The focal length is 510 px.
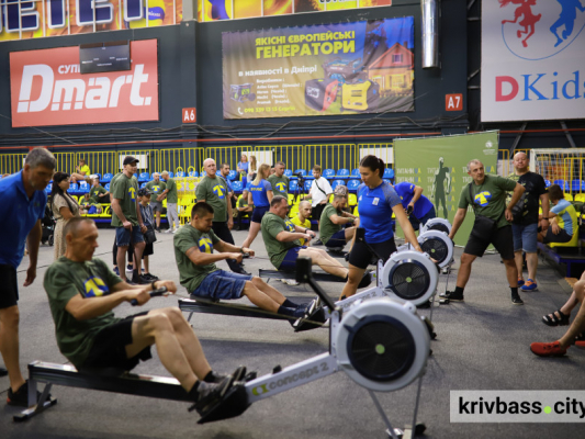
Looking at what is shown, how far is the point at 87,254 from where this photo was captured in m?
2.58

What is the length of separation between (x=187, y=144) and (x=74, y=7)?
19.1ft

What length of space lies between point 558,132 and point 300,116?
6.57 m

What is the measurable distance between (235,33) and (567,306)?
12.5 metres

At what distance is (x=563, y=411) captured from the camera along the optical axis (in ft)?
9.14

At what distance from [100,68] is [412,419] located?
1524 centimetres

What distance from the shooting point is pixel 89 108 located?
50.7 feet

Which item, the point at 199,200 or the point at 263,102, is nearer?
the point at 199,200

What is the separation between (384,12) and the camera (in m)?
13.3

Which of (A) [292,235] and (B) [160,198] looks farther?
(B) [160,198]

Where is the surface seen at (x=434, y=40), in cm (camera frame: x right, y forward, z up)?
(352, 1261, 446)

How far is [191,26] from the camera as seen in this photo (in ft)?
47.3

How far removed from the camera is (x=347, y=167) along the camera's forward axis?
45.6 ft

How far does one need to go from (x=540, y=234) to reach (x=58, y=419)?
599 centimetres

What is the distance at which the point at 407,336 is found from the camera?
2237 mm

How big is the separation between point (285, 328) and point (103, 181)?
12.0 metres

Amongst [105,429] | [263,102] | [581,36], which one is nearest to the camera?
[105,429]

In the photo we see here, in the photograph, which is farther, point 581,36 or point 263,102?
point 263,102

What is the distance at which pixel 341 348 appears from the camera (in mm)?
2326

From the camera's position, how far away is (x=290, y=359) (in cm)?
355

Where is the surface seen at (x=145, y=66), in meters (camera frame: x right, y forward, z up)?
(-4.39, 15.00, 4.57)

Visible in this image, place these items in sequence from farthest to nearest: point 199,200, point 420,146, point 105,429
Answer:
1. point 420,146
2. point 199,200
3. point 105,429

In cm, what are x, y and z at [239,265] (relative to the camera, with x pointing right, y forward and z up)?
(-67, 637, -58)
